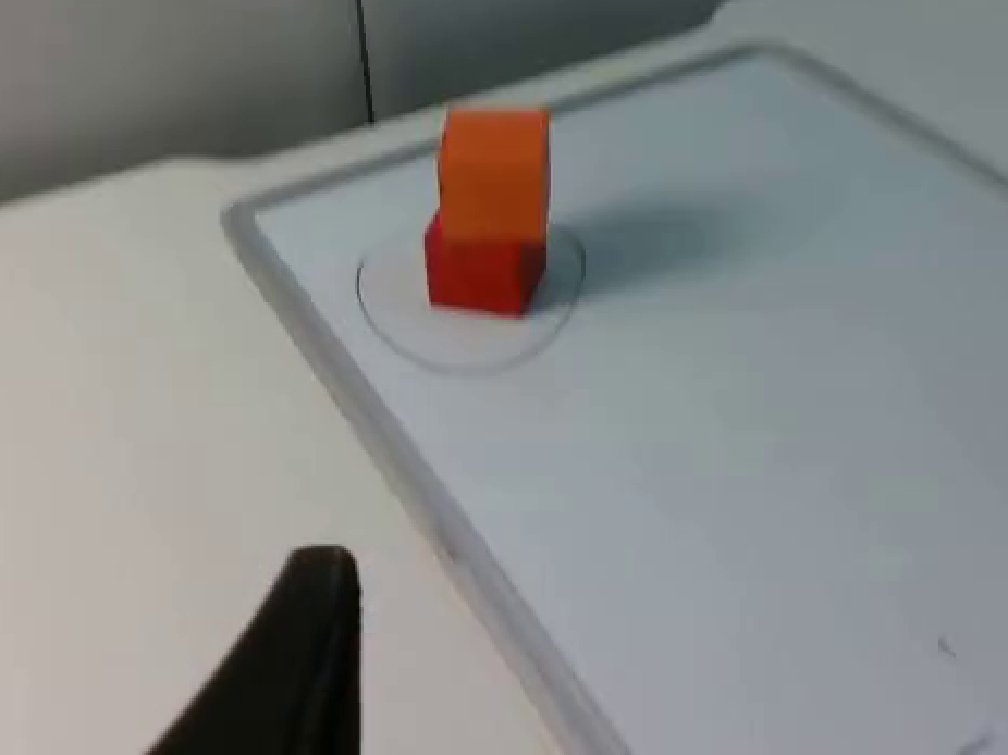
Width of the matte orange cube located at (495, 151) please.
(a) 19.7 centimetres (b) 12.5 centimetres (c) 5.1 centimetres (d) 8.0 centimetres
c
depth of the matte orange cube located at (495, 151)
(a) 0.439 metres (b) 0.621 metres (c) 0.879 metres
b
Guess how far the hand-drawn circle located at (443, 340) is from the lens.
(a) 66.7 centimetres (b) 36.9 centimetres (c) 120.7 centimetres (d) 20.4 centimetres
a
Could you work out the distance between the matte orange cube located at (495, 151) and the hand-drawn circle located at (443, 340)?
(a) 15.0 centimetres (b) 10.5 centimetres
b
